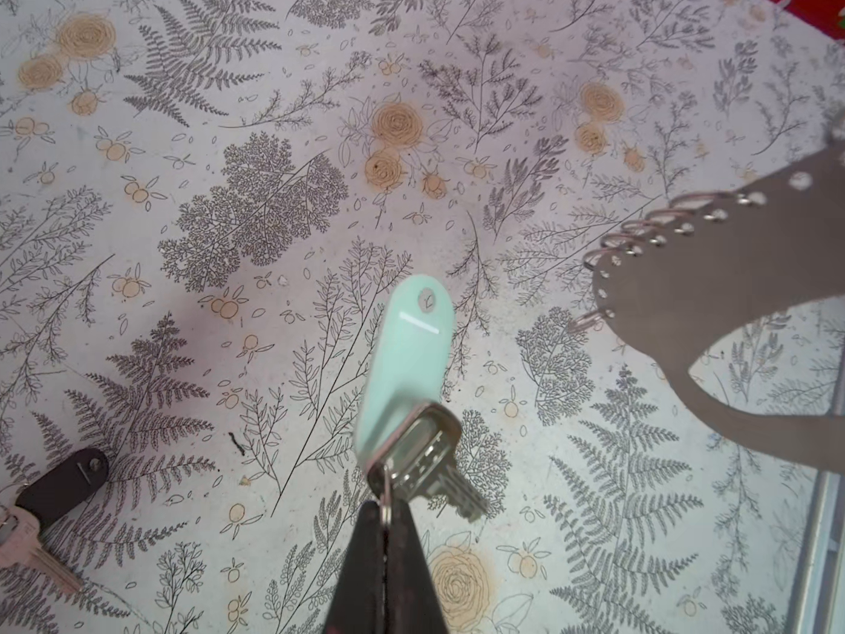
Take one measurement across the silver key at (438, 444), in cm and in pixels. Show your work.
Physical size ≈ 1.9 cm
Edge pixels: (424, 495), (448, 410)
Size in pixels = √((448 - 424)² + (495 - 410)²) = 88 px
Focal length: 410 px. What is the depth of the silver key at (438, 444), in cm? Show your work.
Depth = focal length · physical size / size in pixels = 410 · 1.9 / 88 = 8.9 cm
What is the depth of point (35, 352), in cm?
23.4
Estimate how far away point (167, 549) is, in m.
0.214
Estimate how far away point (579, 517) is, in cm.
24.6
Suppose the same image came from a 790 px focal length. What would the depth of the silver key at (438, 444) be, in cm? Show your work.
Depth = focal length · physical size / size in pixels = 790 · 1.9 / 88 = 17.1 cm
